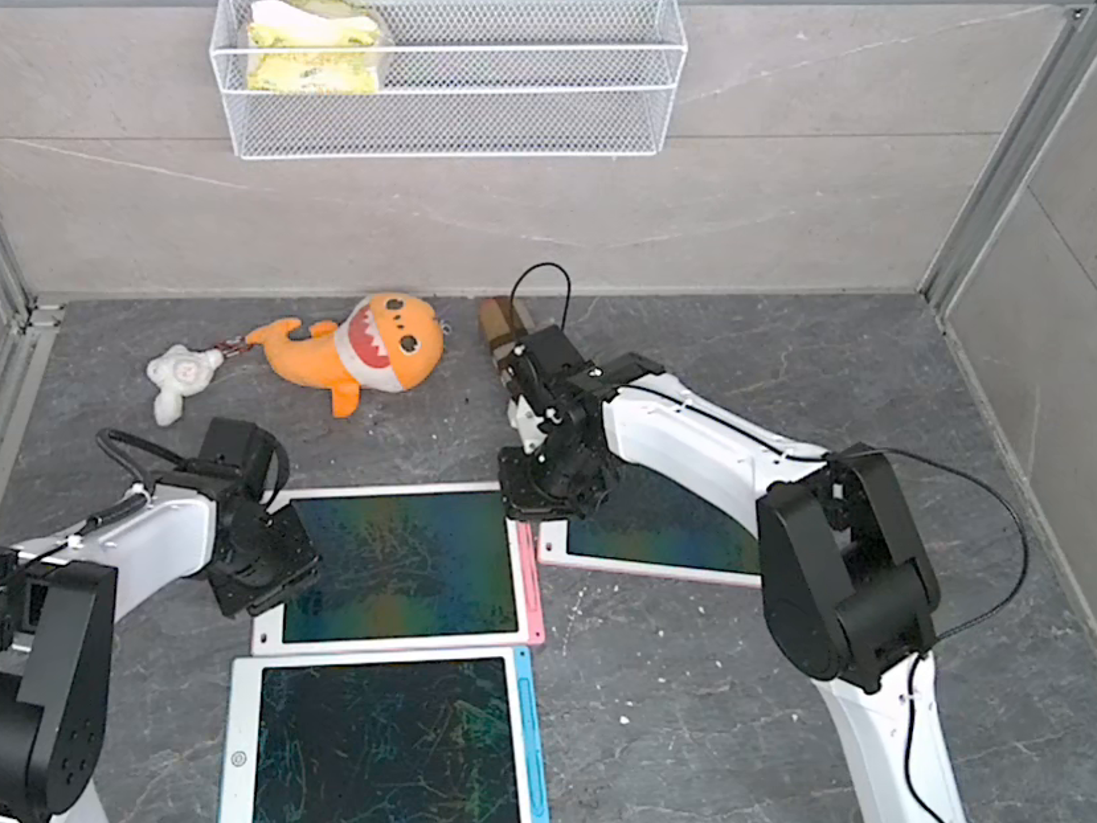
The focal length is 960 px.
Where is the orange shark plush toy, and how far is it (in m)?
(384, 342), 1.071 m
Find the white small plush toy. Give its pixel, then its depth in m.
(177, 375), 1.100 m
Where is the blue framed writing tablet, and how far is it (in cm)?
(342, 760), 86.0 cm
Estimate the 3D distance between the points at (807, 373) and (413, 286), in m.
0.496
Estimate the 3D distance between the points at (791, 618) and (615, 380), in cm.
23.3
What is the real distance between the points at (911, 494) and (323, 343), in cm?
66.9
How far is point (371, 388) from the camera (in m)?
1.104
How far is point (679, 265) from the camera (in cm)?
123.0
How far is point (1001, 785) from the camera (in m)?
0.854
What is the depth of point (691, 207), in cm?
115.9
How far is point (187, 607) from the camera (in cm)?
96.4
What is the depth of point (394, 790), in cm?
84.7
